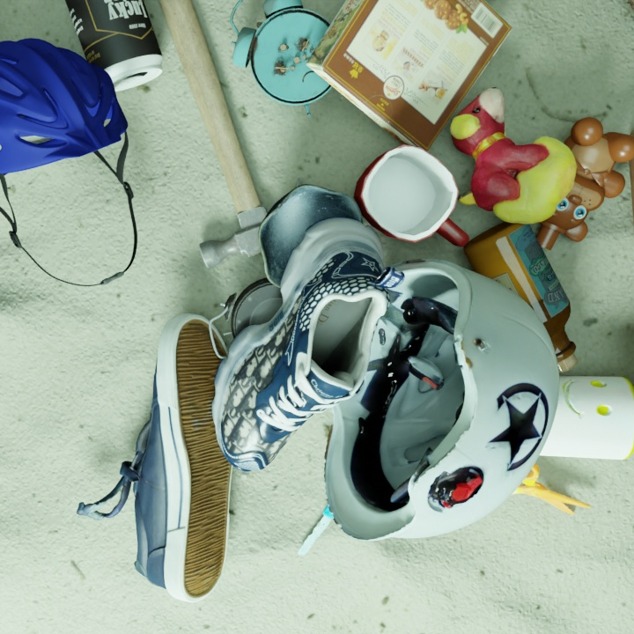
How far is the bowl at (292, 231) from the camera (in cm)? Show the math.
Opposite edges: (264, 270), (355, 202)
Real size parallel to the image plane ≈ 11.0 cm
Size in the image = √((355 - 264)² + (270 - 202)²) = 114 px
Focal length ≈ 810 px
Depth = focal length × real size / size in the image = 810 × 11.0 / 114 = 78.2 cm
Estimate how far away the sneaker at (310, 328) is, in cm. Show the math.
Opposite edges: (377, 237), (230, 462)
Real size parallel to the image plane ≈ 24.7 cm
Size in the image = √((377 - 230)² + (462 - 237)²) = 269 px
Depth = focal length × real size / size in the image = 810 × 24.7 / 269 = 74.4 cm
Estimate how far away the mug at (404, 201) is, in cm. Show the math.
Opposite edges: (353, 196), (458, 196)
Real size parallel to the image plane ≈ 10.1 cm
Size in the image = 458 - 353 = 105 px
Depth = focal length × real size / size in the image = 810 × 10.1 / 105 = 77.9 cm
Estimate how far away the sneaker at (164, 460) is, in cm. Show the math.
Opposite edges: (179, 315), (193, 601)
Real size parallel to the image plane ≈ 29.6 cm
Size in the image = √((193 - 179)² + (601 - 315)²) = 286 px
Depth = focal length × real size / size in the image = 810 × 29.6 / 286 = 83.8 cm
